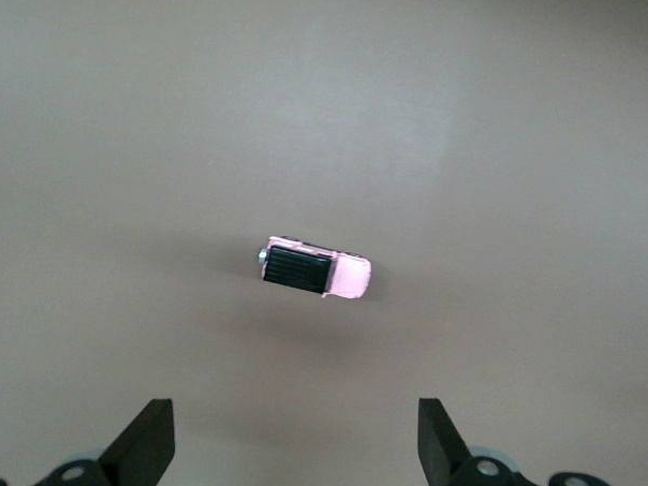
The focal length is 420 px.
the depth at pixel (466, 209) in millimeters? Roughly is fine. Tell me briefly.
Answer:
The depth is 507 millimetres.
Depth estimate for pixel (9, 76), please. Use millimeters. Roughly is fine. Tell me briefly.
Answer:
About 481 millimetres from the camera.
Along the viewing direction, how far away is pixel (202, 335) in millimeters? Roughly is fine. Tell me briefly.
Answer:
Roughly 528 millimetres.
